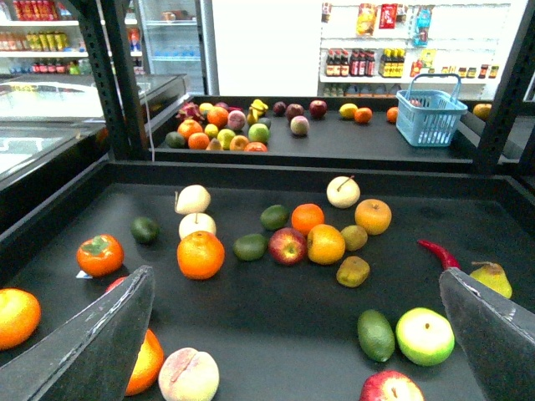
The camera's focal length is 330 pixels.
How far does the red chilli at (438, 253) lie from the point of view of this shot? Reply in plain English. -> Estimated at 28.7 inches.
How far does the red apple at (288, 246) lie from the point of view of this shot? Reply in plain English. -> Estimated at 27.7 inches.
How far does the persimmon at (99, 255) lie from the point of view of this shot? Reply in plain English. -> Estimated at 26.1 inches.
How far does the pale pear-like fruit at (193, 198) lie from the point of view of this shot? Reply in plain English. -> Estimated at 34.0 inches.
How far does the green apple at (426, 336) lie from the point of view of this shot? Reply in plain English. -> Estimated at 20.1 inches.
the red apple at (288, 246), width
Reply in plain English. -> Somewhere near 3.1 inches.
